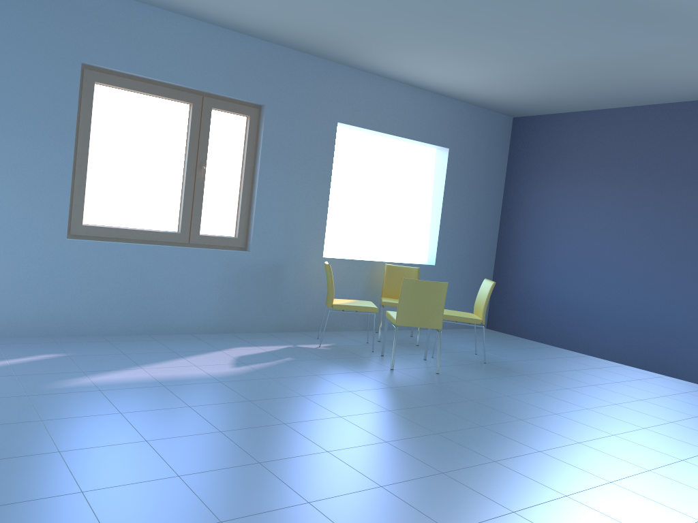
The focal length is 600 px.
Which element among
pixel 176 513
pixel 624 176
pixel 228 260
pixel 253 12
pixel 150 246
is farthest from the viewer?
pixel 624 176

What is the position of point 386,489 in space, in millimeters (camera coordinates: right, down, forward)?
(150, 922, 2438)

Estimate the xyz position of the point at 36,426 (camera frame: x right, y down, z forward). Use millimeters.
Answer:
(-1385, 733, 2679)

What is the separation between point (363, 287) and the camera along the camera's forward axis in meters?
6.02

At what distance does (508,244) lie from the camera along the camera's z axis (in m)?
7.00

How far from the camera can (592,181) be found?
6198 mm

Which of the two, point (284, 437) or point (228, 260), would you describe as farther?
point (228, 260)

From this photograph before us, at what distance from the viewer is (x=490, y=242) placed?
23.2ft

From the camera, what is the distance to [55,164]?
425 centimetres

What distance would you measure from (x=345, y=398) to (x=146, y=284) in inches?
78.7

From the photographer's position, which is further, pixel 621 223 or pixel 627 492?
pixel 621 223

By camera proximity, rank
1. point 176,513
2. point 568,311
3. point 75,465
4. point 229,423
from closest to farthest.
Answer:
point 176,513, point 75,465, point 229,423, point 568,311

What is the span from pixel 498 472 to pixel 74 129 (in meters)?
3.59

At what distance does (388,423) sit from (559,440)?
0.95 m

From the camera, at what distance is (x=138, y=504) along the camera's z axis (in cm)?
209

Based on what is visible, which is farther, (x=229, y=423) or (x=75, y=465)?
(x=229, y=423)

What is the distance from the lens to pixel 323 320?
5392 millimetres

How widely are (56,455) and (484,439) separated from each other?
80.3 inches

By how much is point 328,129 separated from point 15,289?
2891 millimetres

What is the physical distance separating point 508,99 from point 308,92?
216 centimetres

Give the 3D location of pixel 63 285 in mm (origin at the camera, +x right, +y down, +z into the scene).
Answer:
(-2061, 175, 4367)

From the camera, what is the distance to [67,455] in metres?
2.42

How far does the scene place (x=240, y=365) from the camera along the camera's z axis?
164 inches
